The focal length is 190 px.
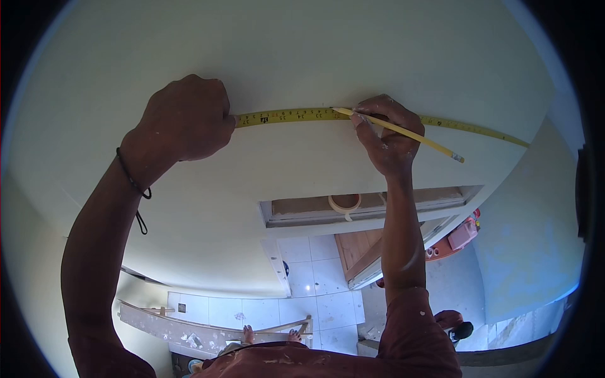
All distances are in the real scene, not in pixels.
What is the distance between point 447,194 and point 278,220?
64.5 centimetres

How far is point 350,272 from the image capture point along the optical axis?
2.342m

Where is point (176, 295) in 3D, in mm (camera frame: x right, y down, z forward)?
(-1972, 1672, 2427)

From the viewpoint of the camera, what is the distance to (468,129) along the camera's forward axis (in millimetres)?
265

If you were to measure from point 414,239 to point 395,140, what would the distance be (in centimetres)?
18.1

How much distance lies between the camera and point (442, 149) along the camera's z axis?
0.559ft

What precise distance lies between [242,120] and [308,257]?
2.693 meters

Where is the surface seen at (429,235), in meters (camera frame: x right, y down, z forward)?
(0.736, 0.228, 0.870)

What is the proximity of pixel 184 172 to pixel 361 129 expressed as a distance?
1.309 ft

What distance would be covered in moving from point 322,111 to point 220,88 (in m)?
0.143

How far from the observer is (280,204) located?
553mm

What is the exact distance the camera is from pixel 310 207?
0.561m

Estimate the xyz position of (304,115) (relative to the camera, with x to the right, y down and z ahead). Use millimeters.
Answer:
(12, -109, 252)

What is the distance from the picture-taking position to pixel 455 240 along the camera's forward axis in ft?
6.013

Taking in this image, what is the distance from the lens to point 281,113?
24.9 cm

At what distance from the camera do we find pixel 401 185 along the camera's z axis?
0.254 m

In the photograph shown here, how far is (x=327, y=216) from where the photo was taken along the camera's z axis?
547 millimetres
